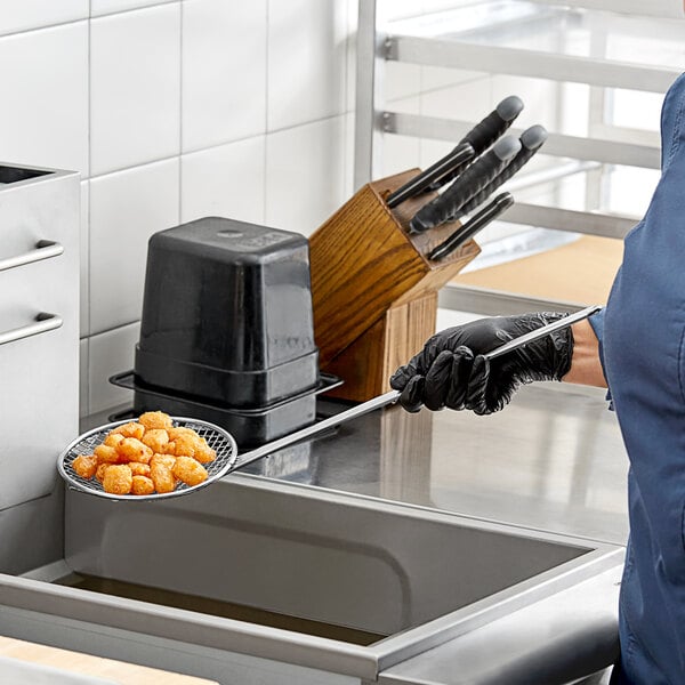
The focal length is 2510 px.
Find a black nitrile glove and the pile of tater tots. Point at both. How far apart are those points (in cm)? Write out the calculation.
Black nitrile glove: pixel (477, 373), depth ≈ 231.0 cm
Pile of tater tots: pixel (146, 457), depth ≈ 222.4 cm
Gap in the image plane ≈ 30.7 cm
Depth gap = 231.0 − 222.4 = 8.6 cm
Straight-line distance = √(gap in the image plane² + depth gap²) = √(30.7² + 8.6²) = 31.9 cm
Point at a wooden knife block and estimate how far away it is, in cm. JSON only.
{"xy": [376, 285], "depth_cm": 266.0}
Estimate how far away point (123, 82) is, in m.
2.622
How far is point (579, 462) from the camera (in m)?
2.552
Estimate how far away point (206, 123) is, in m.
2.759
